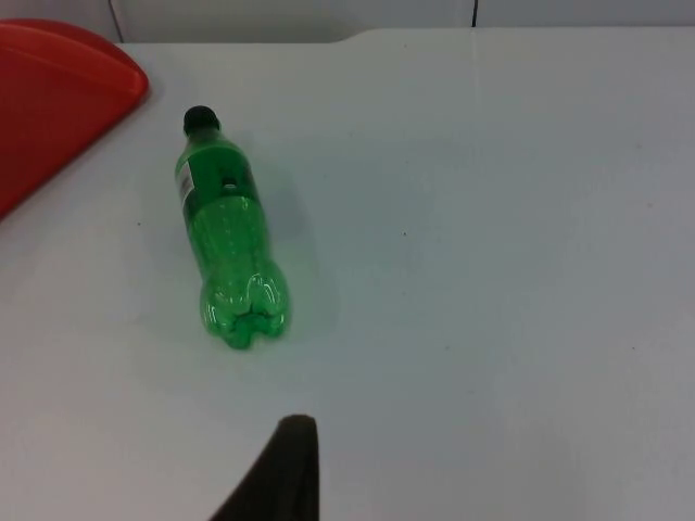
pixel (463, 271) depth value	50 centimetres
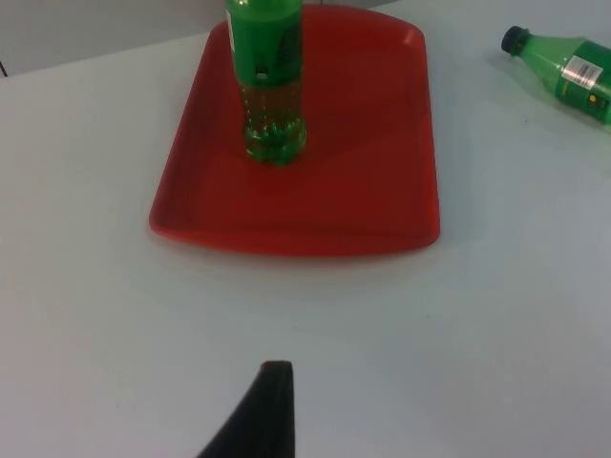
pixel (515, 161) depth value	58 centimetres
